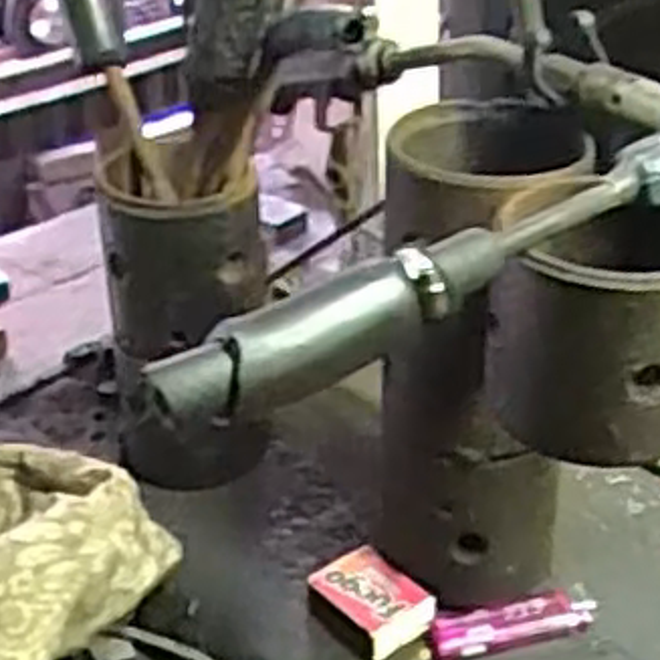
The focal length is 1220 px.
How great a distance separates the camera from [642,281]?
0.41m

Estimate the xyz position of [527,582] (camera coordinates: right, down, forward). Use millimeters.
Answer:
(94, 120, 579)

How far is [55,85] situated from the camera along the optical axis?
9.346 feet

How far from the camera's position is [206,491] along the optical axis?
27.51 inches

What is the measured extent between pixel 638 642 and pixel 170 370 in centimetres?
31.9

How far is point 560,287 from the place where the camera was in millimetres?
415

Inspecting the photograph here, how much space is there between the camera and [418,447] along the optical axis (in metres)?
0.56

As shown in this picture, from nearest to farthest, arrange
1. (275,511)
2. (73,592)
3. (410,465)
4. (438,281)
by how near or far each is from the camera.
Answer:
(438,281) < (73,592) < (410,465) < (275,511)

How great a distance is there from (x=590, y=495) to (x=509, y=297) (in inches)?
9.98

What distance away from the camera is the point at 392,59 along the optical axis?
1.991 feet

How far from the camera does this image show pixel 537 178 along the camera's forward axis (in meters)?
0.47

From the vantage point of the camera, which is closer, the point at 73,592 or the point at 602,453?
the point at 602,453

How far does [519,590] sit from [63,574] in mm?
213

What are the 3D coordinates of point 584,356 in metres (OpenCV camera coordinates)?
(0.090, 0.009, 0.426)

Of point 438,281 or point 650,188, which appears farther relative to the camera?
point 650,188

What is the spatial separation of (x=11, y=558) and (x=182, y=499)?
0.21m

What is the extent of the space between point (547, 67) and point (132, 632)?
0.33m

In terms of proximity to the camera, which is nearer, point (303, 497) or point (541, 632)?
point (541, 632)

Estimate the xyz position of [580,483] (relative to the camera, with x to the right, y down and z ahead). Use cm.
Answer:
(13.7, 8.4, 66.3)

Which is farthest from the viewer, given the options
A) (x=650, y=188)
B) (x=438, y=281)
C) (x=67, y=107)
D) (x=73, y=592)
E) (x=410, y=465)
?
(x=67, y=107)

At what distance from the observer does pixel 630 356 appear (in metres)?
0.42

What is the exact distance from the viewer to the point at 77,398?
0.76 metres

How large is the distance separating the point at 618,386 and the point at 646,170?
0.08 metres
